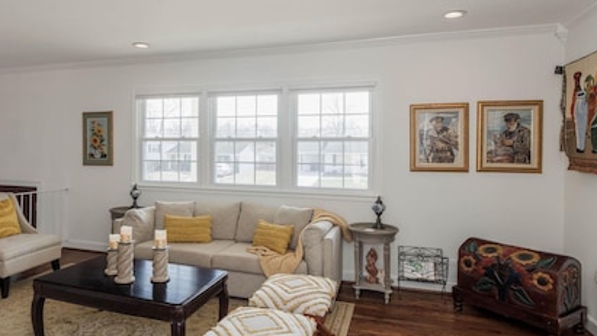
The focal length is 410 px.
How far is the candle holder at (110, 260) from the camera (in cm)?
310.2
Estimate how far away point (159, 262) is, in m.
2.984
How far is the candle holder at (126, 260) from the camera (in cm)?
295.9
